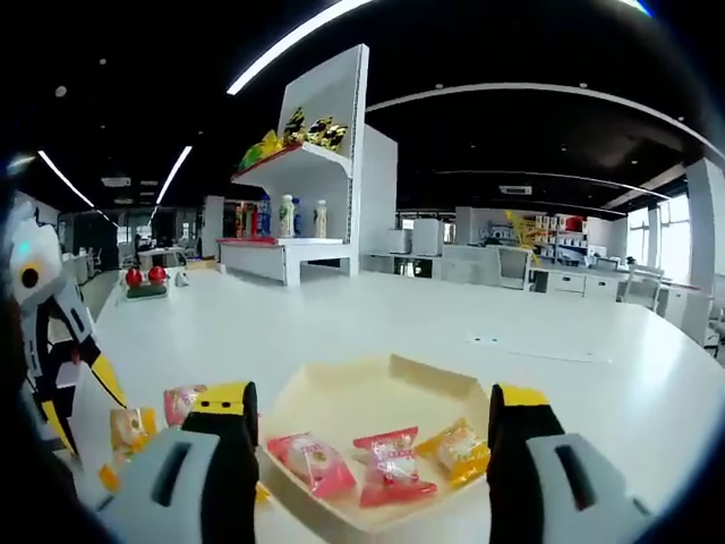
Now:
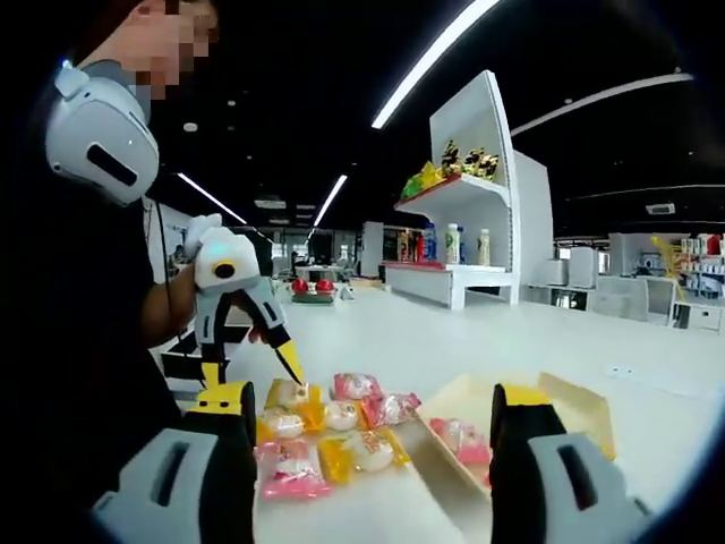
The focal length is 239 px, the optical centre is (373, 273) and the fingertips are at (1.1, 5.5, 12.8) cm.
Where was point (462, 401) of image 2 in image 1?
[304, 408]
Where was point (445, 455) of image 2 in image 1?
[294, 488]
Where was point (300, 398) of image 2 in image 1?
[136, 431]
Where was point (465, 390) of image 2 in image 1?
[306, 391]
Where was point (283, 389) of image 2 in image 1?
[119, 421]
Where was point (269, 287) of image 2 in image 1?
[73, 289]
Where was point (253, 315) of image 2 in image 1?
[68, 327]
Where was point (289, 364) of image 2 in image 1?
[108, 387]
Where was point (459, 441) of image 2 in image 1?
[307, 467]
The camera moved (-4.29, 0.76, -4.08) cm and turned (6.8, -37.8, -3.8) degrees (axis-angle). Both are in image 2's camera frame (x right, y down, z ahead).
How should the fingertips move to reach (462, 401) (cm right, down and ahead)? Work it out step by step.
Match in image 1: (304, 408)
Lens distortion: too large to triangulate
Depth ≈ 23.1 cm
Right of the camera ≈ 10.2 cm
Down from the camera ≈ 14.7 cm
From the fingertips = (right, down, depth) − fingertips = (10.2, 14.7, 23.1) − (1.1, 5.5, 12.8) = (9.1, 9.2, 10.3) cm
Would closing now pinch that exact spot? no
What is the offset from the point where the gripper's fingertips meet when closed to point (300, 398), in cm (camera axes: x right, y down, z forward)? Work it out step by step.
Match in image 1: (136, 431)
Lens distortion: too large to triangulate
Depth ≈ 22.4 cm
Right of the camera ≈ -7.9 cm
Down from the camera ≈ 13.5 cm
From the fingertips = (right, down, depth) − fingertips = (-7.9, 13.5, 22.4) − (1.1, 5.5, 12.8) = (-9.0, 8.0, 9.6) cm
Would closing now pinch that exact spot? no
